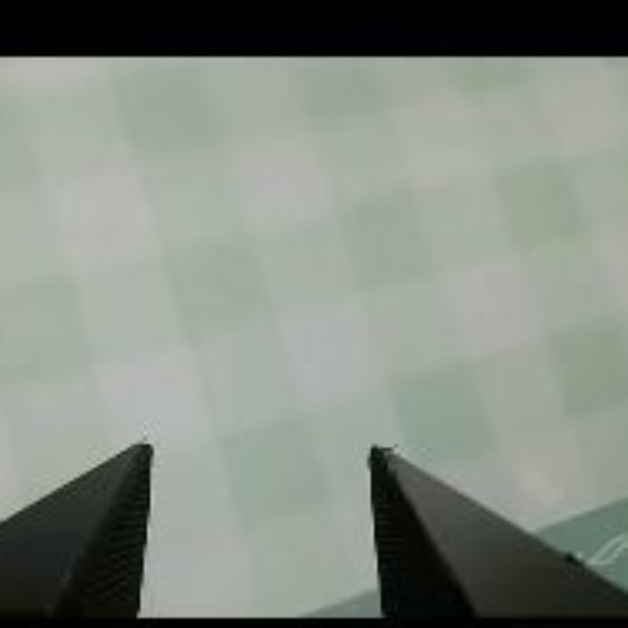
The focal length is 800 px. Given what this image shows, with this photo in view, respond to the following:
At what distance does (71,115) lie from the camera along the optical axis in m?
0.335

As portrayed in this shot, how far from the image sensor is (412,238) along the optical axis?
362mm

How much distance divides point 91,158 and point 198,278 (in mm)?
67

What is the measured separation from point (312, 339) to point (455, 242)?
82 millimetres

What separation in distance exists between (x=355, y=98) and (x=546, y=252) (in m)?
0.112

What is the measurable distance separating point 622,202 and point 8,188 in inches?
11.04

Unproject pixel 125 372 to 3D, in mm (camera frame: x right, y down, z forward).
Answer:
(-75, 23, 317)

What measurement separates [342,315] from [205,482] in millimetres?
92

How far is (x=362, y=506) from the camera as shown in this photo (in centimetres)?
33.1

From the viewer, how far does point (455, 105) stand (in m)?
0.382

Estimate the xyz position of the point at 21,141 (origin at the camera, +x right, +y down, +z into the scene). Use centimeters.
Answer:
(-12.0, -7.1, 32.7)

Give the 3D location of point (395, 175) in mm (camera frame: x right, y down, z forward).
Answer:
(37, -62, 367)

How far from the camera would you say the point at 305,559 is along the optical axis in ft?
1.049

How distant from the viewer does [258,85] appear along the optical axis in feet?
1.179

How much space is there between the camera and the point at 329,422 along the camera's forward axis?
0.335m

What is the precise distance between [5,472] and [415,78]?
0.821ft

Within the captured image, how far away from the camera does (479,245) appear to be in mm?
370

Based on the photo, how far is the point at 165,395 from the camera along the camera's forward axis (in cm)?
32.0
